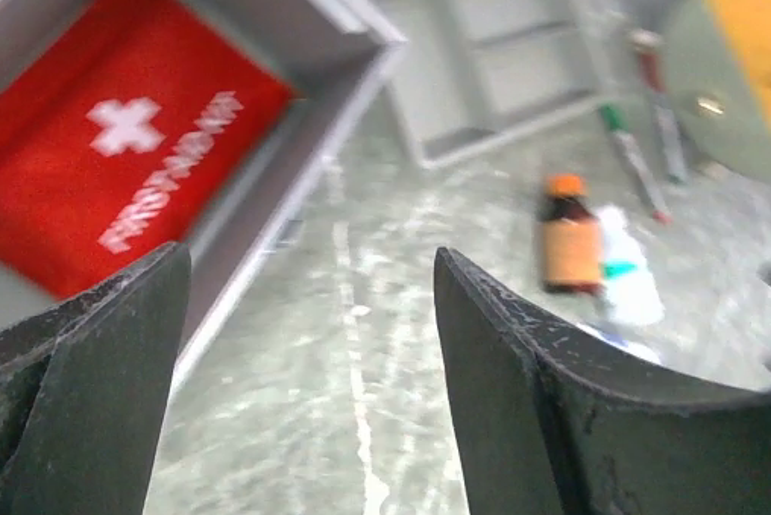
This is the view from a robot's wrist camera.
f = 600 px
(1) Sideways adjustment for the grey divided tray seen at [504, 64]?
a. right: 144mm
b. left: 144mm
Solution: a
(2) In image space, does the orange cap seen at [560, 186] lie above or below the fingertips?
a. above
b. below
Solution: a
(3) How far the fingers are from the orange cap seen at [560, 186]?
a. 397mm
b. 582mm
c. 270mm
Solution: a
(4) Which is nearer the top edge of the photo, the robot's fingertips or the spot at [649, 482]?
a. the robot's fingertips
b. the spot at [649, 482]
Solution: a
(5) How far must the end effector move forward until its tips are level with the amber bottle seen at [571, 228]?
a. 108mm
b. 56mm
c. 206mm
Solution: c
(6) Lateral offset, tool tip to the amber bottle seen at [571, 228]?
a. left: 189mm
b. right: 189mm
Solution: b
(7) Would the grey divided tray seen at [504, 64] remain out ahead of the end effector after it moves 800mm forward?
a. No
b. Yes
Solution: a
